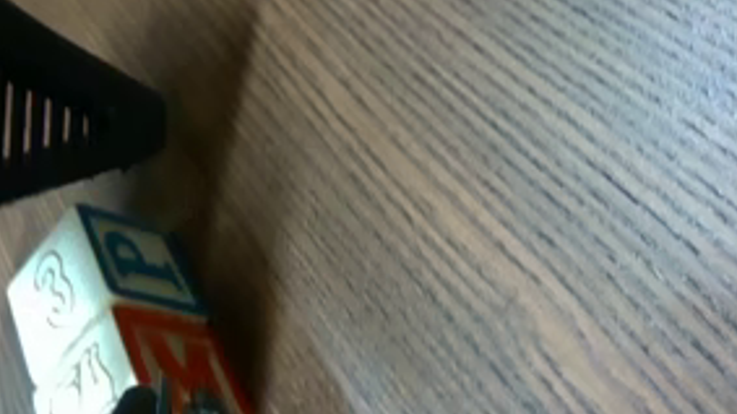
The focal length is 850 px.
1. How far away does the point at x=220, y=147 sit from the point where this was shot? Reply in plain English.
20.2 cm from the camera.
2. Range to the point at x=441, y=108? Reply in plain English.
About 16.9 cm.
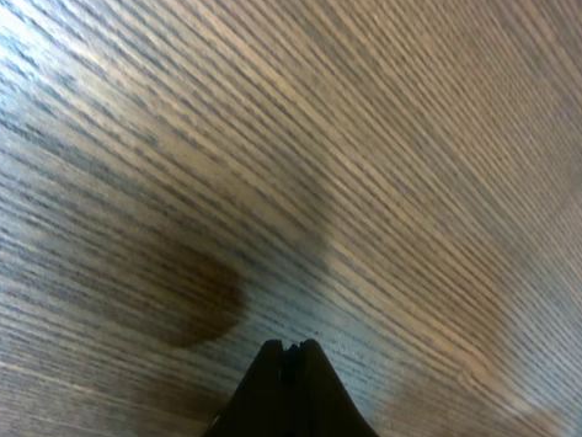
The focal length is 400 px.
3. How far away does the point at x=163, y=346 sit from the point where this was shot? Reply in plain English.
9.9 cm from the camera.
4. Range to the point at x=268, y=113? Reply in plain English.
About 9.7 cm.
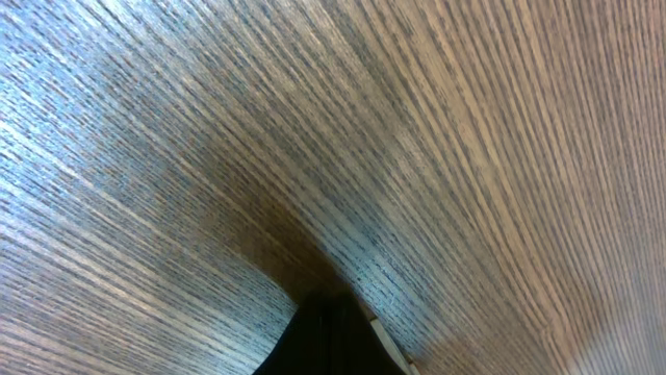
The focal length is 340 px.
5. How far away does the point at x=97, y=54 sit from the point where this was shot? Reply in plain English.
6.2 cm from the camera.
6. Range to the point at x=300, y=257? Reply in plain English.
About 9.2 cm.
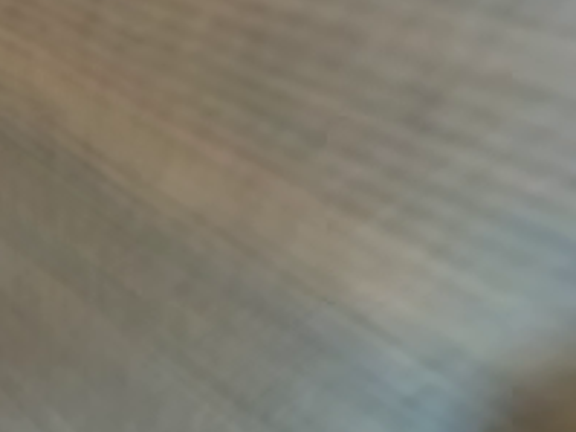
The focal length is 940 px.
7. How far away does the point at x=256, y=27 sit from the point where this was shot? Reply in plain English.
10.8 cm from the camera.
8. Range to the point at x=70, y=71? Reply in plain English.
About 14.7 cm.
